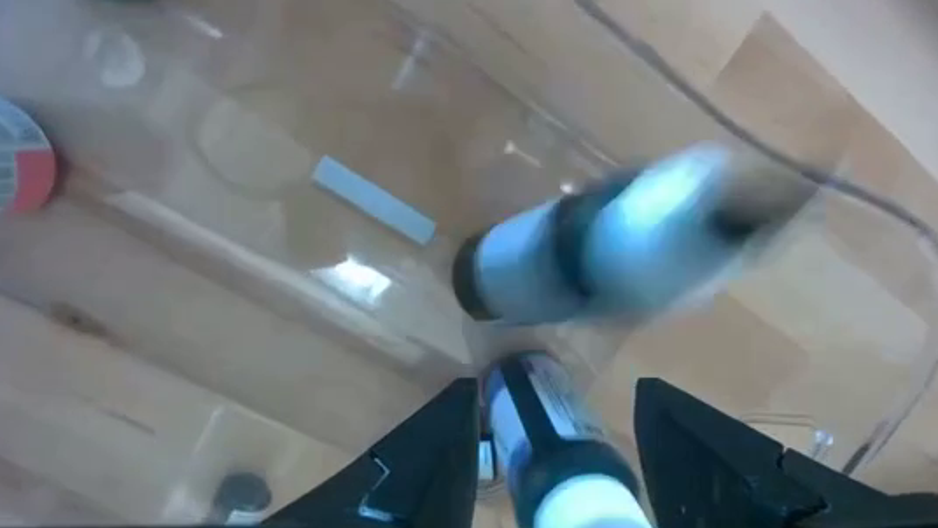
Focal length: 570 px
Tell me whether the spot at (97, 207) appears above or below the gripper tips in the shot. above
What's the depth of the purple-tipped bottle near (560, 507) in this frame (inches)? 5.2 inches
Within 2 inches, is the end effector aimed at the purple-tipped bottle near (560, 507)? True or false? true
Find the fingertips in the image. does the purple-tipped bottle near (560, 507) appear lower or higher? lower
